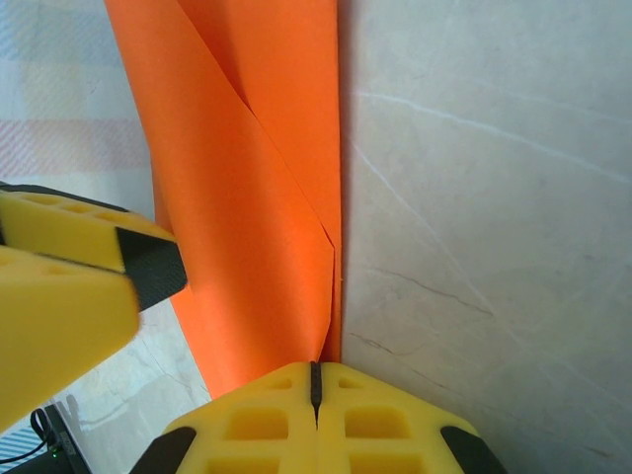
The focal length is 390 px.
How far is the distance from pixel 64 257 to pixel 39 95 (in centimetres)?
18.2

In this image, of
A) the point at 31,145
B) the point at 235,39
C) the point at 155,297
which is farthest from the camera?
the point at 31,145

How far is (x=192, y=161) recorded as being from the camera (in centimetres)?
10.8

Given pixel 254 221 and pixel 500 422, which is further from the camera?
pixel 254 221

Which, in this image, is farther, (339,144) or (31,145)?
(31,145)

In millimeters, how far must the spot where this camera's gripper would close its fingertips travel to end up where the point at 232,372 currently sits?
34

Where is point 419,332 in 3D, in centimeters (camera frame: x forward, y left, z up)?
(7.3, -2.0, -1.8)

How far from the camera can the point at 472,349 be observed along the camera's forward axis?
66 mm

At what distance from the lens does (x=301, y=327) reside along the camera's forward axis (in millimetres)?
94

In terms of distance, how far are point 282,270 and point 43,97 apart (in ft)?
0.753

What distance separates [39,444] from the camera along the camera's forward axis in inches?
17.53

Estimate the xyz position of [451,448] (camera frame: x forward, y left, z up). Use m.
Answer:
(0.056, -0.021, -0.031)

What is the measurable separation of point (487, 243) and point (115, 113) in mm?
156

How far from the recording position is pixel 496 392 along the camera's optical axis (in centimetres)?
6.4

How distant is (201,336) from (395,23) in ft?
0.359

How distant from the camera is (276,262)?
9.4 cm

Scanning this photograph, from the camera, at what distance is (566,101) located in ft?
0.163

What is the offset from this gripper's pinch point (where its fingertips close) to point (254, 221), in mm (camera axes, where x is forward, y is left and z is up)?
(4, 16, 39)

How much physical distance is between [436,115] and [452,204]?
1.5 centimetres

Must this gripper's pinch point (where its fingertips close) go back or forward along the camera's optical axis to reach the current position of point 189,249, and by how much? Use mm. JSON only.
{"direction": "forward", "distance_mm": 23}

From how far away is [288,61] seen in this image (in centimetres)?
7.9

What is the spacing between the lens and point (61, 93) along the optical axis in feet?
0.679

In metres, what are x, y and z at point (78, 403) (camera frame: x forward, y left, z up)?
(0.360, 0.218, -0.155)

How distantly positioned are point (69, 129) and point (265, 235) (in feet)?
0.580

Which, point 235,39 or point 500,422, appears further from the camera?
point 235,39

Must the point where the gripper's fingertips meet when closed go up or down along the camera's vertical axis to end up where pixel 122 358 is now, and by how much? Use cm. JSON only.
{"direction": "down", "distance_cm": 3.5}

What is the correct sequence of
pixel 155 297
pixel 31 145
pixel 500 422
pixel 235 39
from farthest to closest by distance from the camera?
pixel 31 145 → pixel 155 297 → pixel 235 39 → pixel 500 422
